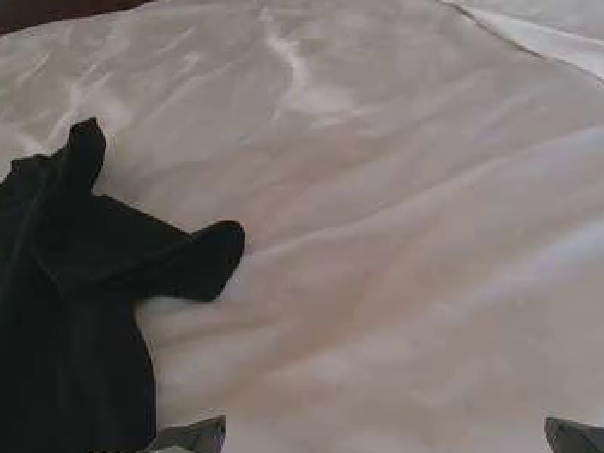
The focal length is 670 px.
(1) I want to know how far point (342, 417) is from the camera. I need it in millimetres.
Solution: Approximately 288 millimetres.
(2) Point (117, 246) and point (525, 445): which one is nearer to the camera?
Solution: Point (525, 445) is the nearer one.
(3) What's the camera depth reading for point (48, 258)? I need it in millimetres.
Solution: It's roughly 409 millimetres from the lens.
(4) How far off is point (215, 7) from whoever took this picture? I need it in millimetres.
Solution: Looks like 1415 millimetres.
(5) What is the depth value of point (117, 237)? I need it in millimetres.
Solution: 449 millimetres from the camera.
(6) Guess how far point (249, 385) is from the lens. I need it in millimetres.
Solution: Looks like 320 millimetres.
